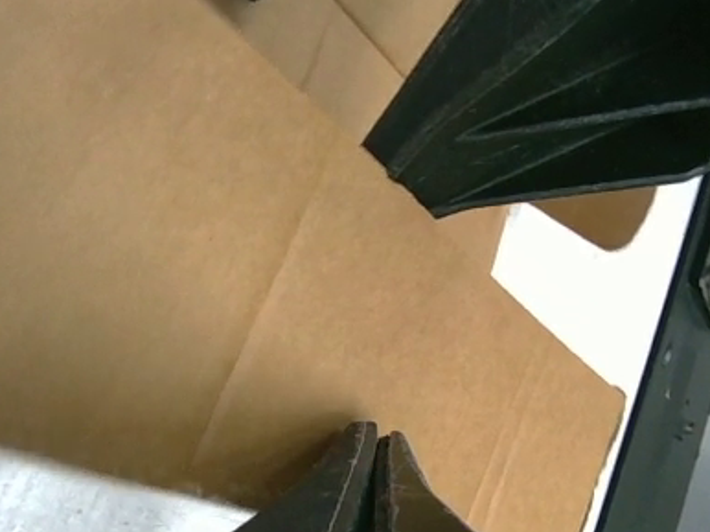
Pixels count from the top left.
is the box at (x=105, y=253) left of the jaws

yes

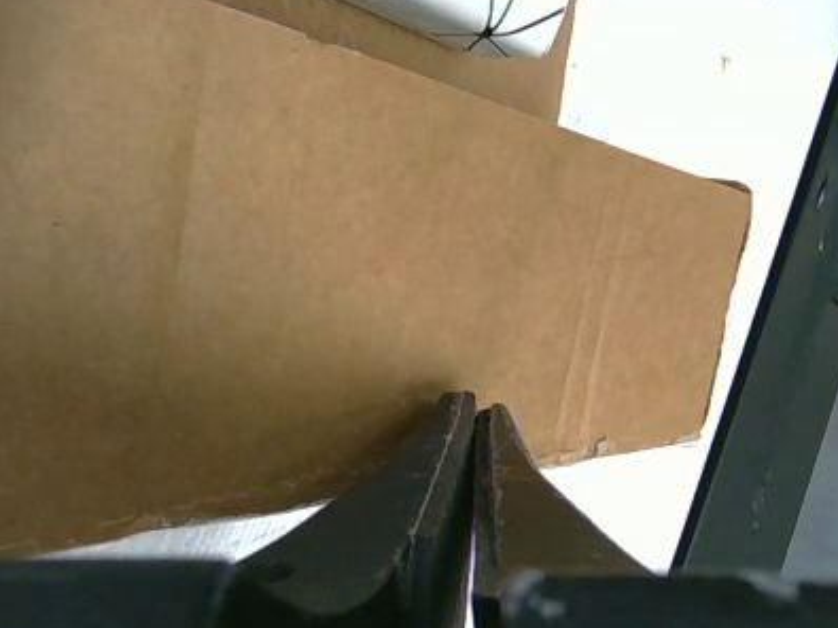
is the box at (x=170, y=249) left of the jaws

yes

